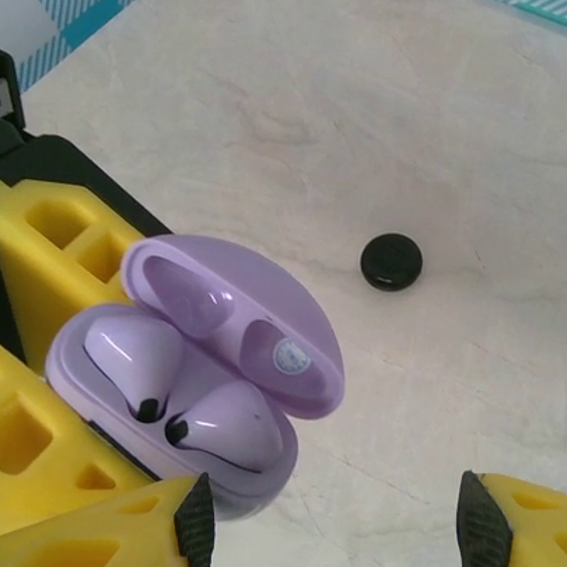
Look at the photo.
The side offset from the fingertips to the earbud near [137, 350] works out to 32 millimeters to the left.
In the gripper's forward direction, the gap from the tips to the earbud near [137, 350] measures 9 millimeters.
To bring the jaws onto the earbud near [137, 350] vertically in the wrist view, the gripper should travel 24 millimeters up.
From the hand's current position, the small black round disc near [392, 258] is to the right.
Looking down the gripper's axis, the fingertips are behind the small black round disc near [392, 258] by 337 millimeters.
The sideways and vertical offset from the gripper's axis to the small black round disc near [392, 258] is 50 millimeters to the right and 93 millimeters down.
